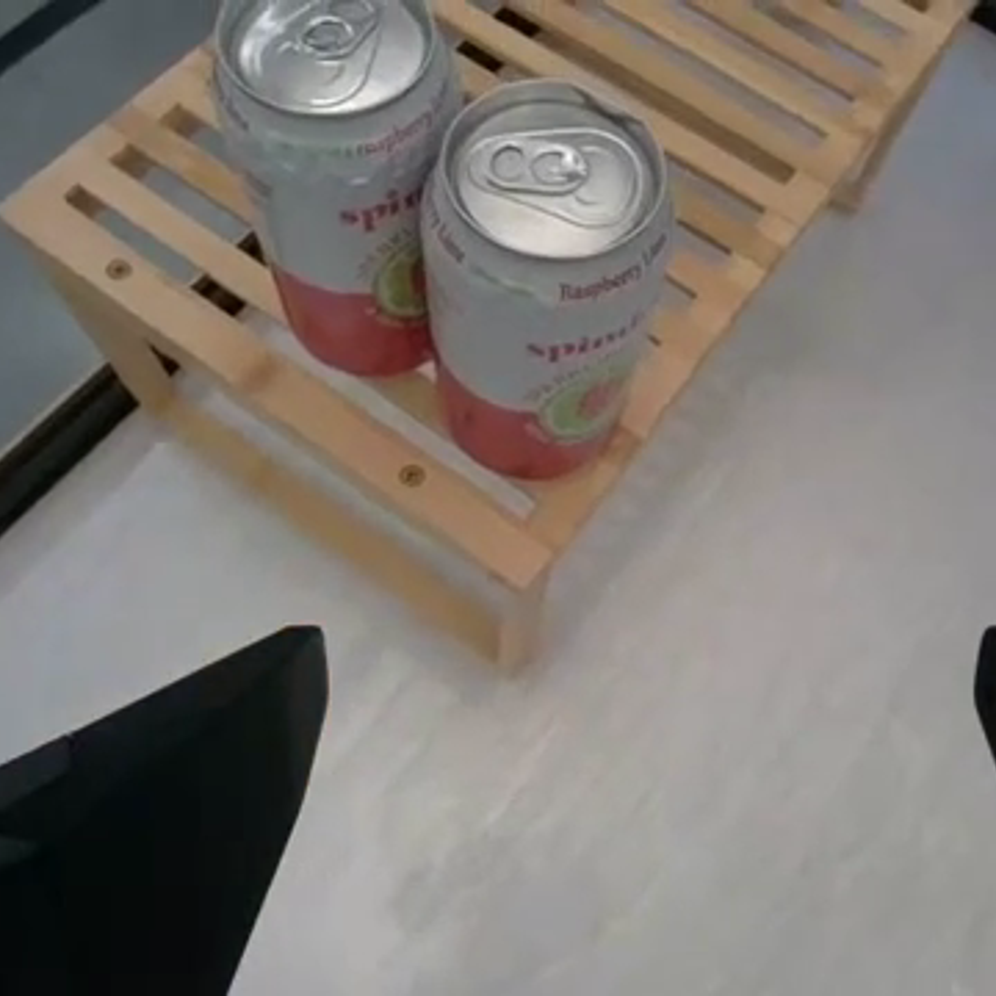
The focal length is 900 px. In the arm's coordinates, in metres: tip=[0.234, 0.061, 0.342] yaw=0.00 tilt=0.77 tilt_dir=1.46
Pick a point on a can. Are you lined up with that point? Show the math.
Can: at (549, 211)
Going straight down, the gripper lands at: (513, 841)
Gap right in the picture: about -0.007 m, after correcting for the viewing angle (in raw pixels, the point is right of the landing spot)
Gap up in the picture: about 0.121 m
Picture right, in the arm's axes = (cos(yaw), sin(yaw)) = (cos(0.00), sin(0.00)) = (1.000, 0.000)
Picture up, in the arm's axes = (-sin(yaw), cos(yaw)) = (0.000, 1.000)
Move = gap right * picture right + gap up * picture up = -0.007 * (1.000, 0.000) + 0.121 * (0.000, 1.000) = (-0.007, 0.121) m
Goal = tip + move = (0.234, 0.061) + (-0.007, 0.121) = (0.227, 0.182) m
Length of the move = sqrt((-0.007)^2 + 0.121^2) = 0.121 m
Lined up (within 0.02 m)? 0.121 >= 0.02, so no
